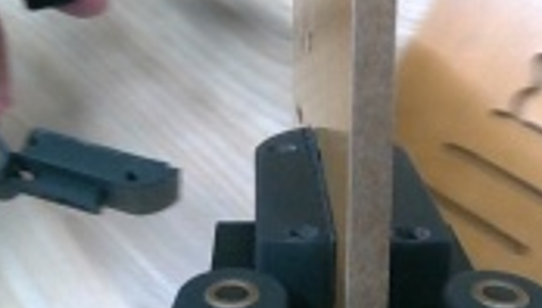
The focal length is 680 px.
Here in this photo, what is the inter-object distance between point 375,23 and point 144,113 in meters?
0.229

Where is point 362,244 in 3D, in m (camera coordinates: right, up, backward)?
(0.009, -0.009, -0.070)

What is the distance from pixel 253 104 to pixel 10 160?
0.331 feet

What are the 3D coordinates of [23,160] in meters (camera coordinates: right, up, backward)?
(-0.064, -0.002, -0.176)

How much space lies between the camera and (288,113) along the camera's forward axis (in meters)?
0.243

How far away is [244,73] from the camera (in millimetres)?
258

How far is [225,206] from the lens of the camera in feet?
0.826

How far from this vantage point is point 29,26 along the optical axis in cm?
34.2

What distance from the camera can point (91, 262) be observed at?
288 millimetres

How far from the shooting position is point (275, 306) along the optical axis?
0.239 ft

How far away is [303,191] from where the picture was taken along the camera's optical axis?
0.306 feet

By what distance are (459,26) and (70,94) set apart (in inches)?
7.43

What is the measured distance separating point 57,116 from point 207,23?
0.094m

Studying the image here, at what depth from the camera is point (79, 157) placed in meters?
0.175

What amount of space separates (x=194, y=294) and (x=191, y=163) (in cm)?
19.2

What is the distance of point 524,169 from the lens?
185mm

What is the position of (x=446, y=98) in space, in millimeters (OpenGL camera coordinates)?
(52, 17, -202)

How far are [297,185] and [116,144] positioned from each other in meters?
0.210
